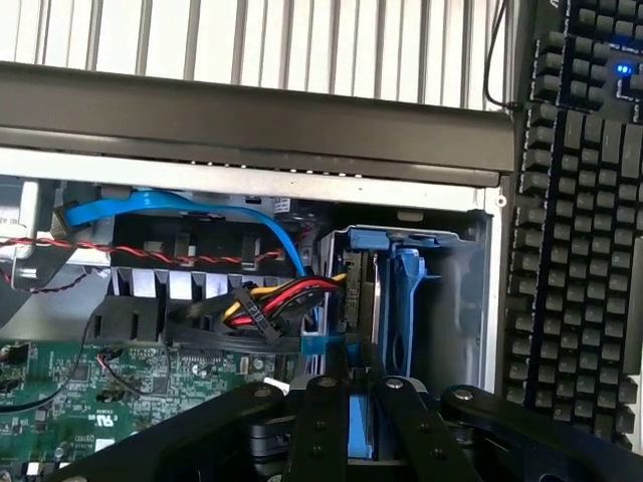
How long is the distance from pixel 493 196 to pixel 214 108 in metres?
0.123

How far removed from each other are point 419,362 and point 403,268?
0.073 metres

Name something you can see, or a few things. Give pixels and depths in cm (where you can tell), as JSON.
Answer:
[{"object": "keyboard", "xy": [578, 220], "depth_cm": 32.0}, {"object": "blue-framed disk", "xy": [362, 427]}]

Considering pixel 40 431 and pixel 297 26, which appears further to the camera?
pixel 297 26

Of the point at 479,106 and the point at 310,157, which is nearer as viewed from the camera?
the point at 310,157

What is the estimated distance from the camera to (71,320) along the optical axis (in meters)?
0.304

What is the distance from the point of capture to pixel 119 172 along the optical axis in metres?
0.156

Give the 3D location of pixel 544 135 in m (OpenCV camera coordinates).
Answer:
(0.182, -0.090, 0.320)

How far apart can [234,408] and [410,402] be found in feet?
0.139

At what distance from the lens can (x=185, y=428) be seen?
0.084 metres

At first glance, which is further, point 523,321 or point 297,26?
point 297,26

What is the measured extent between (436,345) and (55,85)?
221 millimetres

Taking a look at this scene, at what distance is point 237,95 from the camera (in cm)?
16.2

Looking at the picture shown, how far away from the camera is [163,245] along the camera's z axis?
0.730ft

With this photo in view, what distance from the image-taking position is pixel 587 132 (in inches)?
12.75

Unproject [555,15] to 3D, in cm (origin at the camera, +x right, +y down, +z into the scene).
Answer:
(20.2, -19.9, 33.8)

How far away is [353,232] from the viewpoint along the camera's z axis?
179 mm

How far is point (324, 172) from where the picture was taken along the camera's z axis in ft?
0.540
